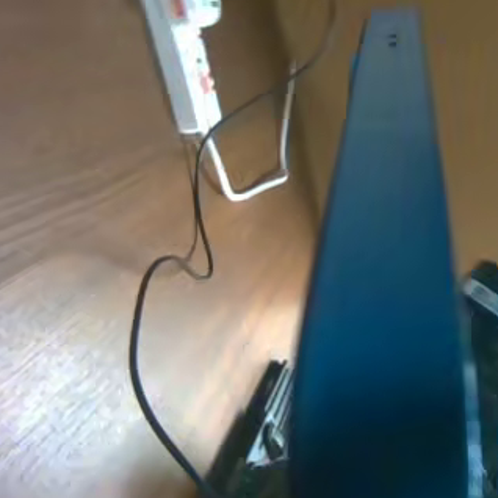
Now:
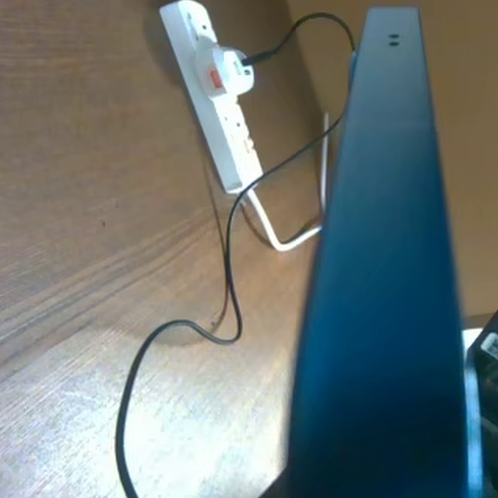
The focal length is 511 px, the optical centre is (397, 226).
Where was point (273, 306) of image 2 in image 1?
[219, 255]
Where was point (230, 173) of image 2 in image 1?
[186, 111]
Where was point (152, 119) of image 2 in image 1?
[104, 40]
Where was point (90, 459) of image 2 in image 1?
[6, 399]
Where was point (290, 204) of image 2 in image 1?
[247, 153]
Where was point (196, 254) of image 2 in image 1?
[141, 193]
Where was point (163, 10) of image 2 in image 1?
out of view
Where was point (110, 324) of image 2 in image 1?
[39, 258]
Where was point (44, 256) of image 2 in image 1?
out of view
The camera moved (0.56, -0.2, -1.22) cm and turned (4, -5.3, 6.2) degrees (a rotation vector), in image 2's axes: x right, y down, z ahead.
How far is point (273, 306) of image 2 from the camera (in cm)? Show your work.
Match in image 1: (219, 255)
Lens distortion: small
With the camera's turn undone = (219, 255) rotated by (-4, 5.3, -6.2) degrees = (275, 306)
Parallax in x = 275 - 273 = 2 px, too small to triangulate
Estimated depth ≈ 61.8 cm
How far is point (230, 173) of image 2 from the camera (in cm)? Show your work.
Match in image 1: (186, 111)
Lens distortion: small
With the camera's turn undone = (186, 111) rotated by (-4, 5.3, -6.2) degrees = (233, 171)
Parallax in x = 233 - 230 = 3 px, too small to triangulate
Estimated depth ≈ 56.4 cm
